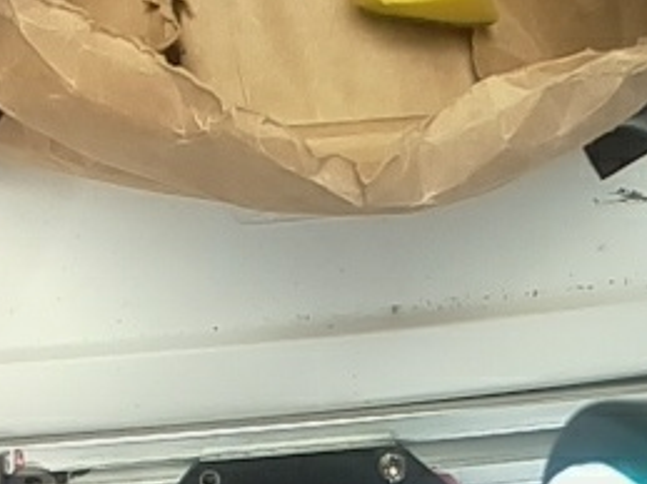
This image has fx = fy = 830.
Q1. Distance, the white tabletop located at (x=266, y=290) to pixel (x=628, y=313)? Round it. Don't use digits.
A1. five inches

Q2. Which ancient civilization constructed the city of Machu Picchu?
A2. Machu Picchu was constructed by the Inca civilization.

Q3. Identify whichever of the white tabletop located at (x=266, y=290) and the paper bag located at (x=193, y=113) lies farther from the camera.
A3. the white tabletop

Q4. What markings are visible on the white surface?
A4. Small dark specks and smudges

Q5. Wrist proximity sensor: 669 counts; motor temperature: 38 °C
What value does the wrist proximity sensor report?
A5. The wrist proximity sensor reports 669 counts.

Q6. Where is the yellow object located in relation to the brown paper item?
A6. Inside the brown paper item

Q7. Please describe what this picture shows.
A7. The picture shows an open, crumpled brown paper bag with a yellow object inside it, resting on a white surface, with parts of mechanical equipment visible along the bottom edge.

